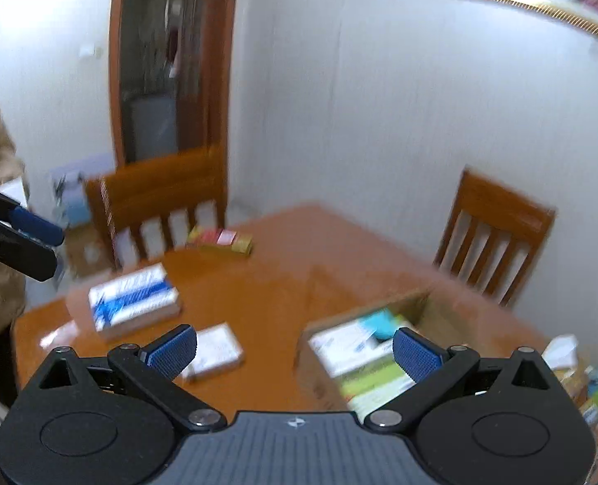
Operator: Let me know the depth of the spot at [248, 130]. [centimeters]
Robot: Its depth is about 192.7 cm.
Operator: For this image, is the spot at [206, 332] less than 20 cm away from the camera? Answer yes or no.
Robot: No
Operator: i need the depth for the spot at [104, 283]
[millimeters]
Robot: The spot at [104, 283] sits about 456 mm away.
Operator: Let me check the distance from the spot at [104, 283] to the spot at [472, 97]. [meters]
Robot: approx 1.188 m
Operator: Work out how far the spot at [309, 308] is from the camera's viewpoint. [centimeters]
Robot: The spot at [309, 308] sits about 50.1 cm away.
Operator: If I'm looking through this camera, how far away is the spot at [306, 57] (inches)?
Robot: Roughly 53.7 in from the viewpoint.
